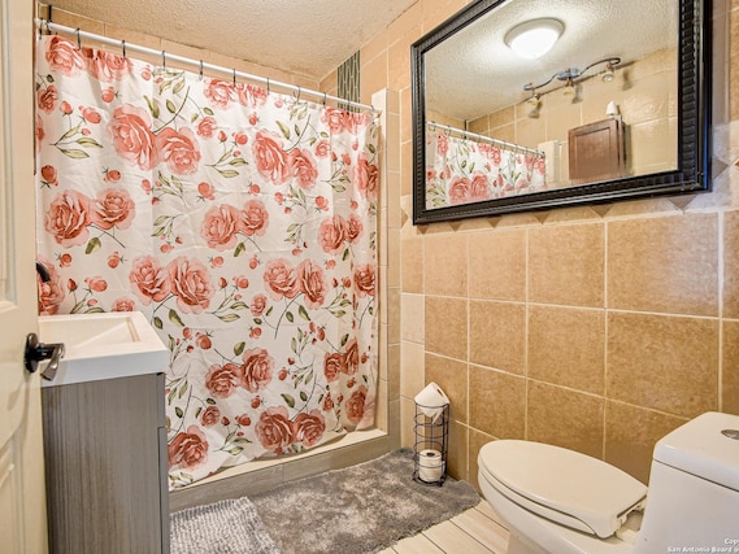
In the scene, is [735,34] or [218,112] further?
[218,112]

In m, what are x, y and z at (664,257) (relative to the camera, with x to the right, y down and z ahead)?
(0.80, -0.05, 1.07)

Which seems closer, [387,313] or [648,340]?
[648,340]

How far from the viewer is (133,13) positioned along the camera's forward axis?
1914 mm

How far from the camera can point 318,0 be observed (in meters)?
1.84

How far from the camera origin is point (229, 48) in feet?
7.35

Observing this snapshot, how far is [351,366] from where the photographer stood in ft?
6.35

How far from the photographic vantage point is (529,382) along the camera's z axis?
1.41 m

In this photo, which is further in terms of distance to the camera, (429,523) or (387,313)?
(387,313)

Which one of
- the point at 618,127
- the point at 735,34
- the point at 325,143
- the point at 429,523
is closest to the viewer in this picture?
the point at 735,34

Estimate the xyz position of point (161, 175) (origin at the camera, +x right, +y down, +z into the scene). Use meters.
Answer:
(-0.79, -0.39, 1.46)

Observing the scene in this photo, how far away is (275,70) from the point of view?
2.50 m

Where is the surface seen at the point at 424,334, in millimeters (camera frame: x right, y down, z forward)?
(262, 276, 1863)

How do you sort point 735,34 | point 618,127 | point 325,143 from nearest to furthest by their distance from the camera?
point 735,34 < point 618,127 < point 325,143

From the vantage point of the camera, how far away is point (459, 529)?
1395 millimetres

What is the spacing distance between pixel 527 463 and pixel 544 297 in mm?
548

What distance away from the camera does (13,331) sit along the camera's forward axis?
1.75ft

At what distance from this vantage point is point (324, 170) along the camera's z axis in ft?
5.95

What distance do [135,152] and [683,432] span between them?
1.79 metres

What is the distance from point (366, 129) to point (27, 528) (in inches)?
72.2

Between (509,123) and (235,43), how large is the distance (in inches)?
65.0

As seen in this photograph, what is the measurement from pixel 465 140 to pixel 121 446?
1.60m

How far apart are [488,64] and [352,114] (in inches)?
26.3
